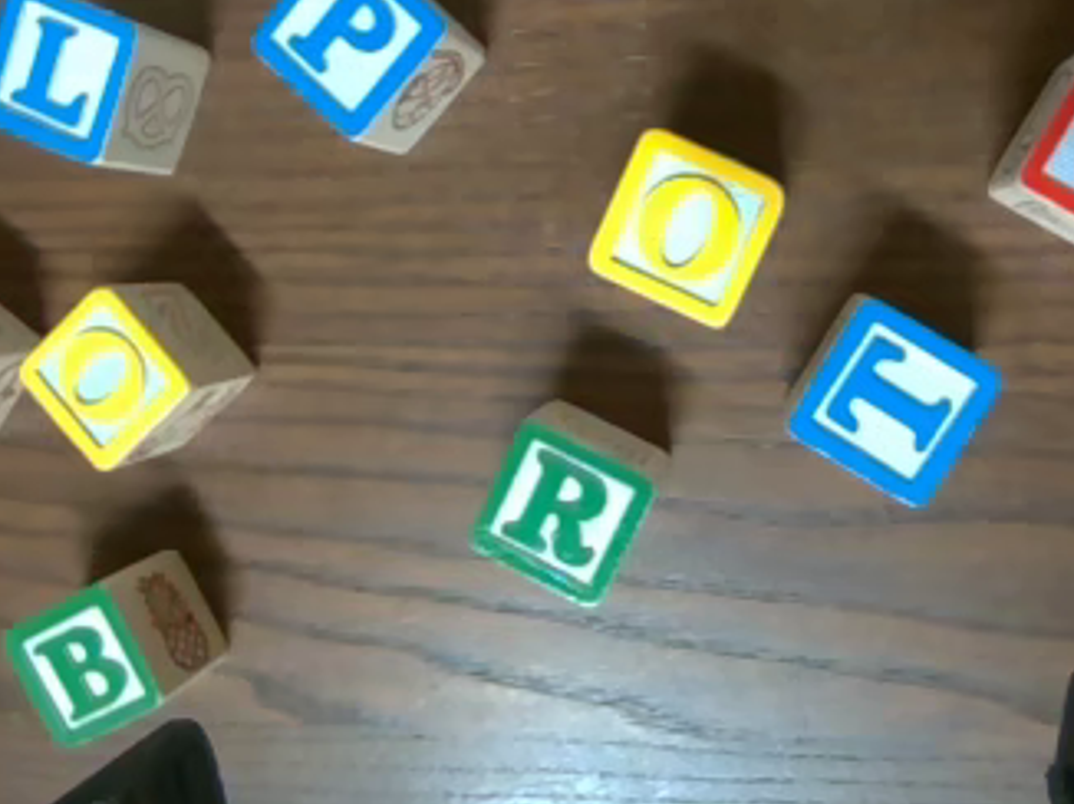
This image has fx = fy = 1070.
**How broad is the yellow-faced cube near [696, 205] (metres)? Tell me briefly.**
For the yellow-faced cube near [696, 205], the width is 0.030 m.

